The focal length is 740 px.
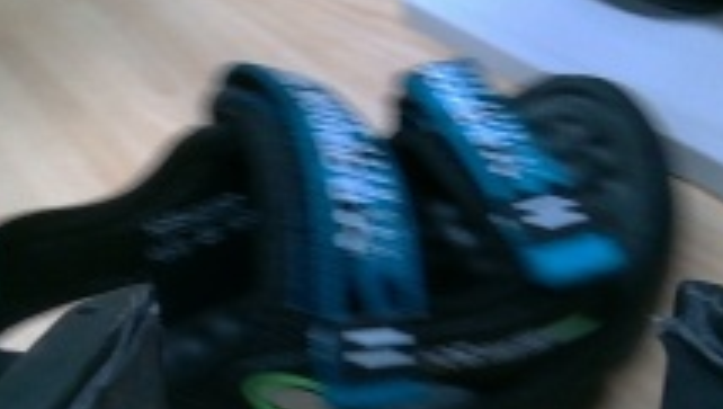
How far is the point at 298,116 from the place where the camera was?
0.14 m

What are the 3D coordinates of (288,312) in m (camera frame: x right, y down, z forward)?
(-0.013, 0.020, 0.131)

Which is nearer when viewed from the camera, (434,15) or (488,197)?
(488,197)

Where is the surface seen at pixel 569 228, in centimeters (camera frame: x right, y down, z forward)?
(4.3, 0.5, 15.2)

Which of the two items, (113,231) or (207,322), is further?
(113,231)

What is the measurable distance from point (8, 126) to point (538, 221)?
23.7 cm

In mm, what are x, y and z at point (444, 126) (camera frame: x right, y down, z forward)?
(19, -17, 168)

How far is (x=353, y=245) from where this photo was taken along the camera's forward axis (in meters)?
0.13

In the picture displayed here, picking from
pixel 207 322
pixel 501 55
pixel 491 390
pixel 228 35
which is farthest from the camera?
pixel 228 35

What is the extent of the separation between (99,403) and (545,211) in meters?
0.10

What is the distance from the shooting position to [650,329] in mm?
192

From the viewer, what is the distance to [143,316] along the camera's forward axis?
89 millimetres

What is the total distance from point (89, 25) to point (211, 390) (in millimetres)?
252

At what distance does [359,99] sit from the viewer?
0.27 m

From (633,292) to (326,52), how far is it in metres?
0.17

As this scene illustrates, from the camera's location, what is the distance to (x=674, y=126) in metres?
0.22

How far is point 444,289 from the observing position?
149 mm

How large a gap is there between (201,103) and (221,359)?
172 mm

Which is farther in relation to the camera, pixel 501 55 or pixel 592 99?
pixel 501 55

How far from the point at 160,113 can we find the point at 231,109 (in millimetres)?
146

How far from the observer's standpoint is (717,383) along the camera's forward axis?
0.08 metres

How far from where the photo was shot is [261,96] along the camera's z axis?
0.15 metres

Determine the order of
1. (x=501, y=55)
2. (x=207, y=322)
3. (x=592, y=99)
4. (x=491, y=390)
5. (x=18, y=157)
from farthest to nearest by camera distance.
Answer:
(x=18, y=157), (x=501, y=55), (x=592, y=99), (x=491, y=390), (x=207, y=322)
